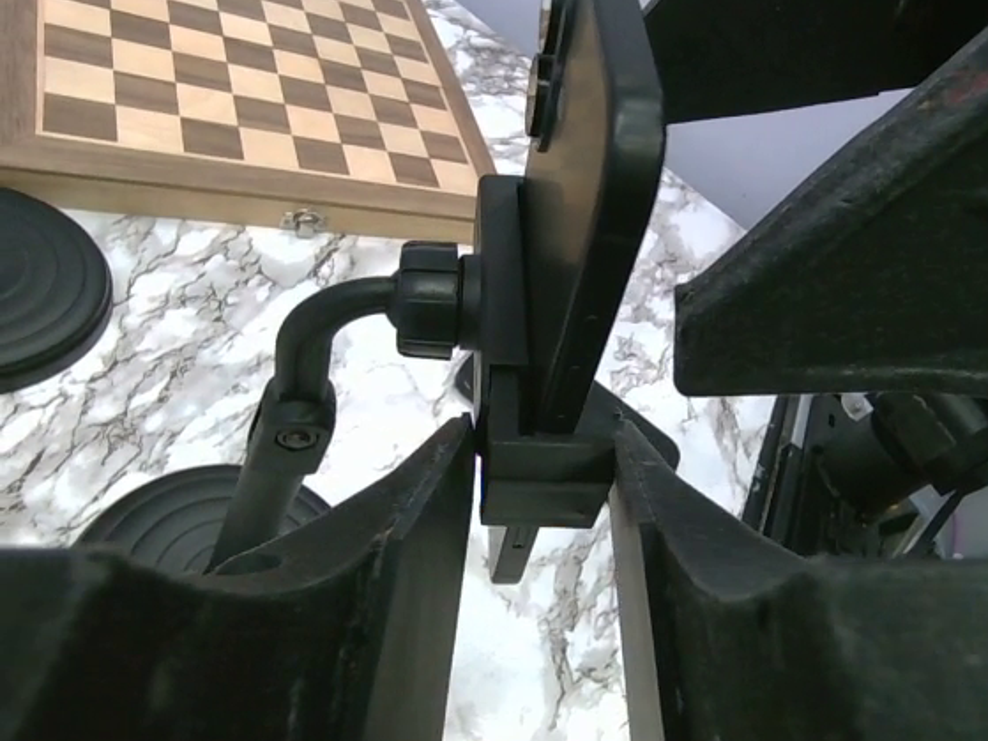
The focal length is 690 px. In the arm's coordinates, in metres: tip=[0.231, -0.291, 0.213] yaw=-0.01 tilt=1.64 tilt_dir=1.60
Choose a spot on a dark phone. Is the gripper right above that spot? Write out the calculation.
Dark phone: at (594, 165)
Where the gripper would land: (328, 704)
Gap right in the image ≈ -0.024 m (as if seen from straight overhead; perspective puts the point's pixel right of the landing spot)
Gap up in the image ≈ -0.010 m (as if seen from straight overhead; perspective puts the point's pixel above the landing spot)
Image right, in the arm's axes = (cos(yaw), sin(yaw)) = (cos(-0.01), sin(-0.01)) = (1.000, -0.010)
Image up, in the arm's axes = (-sin(yaw), cos(yaw)) = (0.010, 1.000)
Move = gap right × image right + gap up × image up = -0.024 × (1.000, -0.010) + (-0.010) × (0.010, 1.000) = (-0.024, -0.010) m
New position = tip + move = (0.231, -0.291) + (-0.024, -0.010) = (0.207, -0.301) m
Length of the move = √((-0.024)² + (-0.010)²) = 0.026 m
Lined up (within 0.02 m)? 0.026 ≥ 0.02, so no
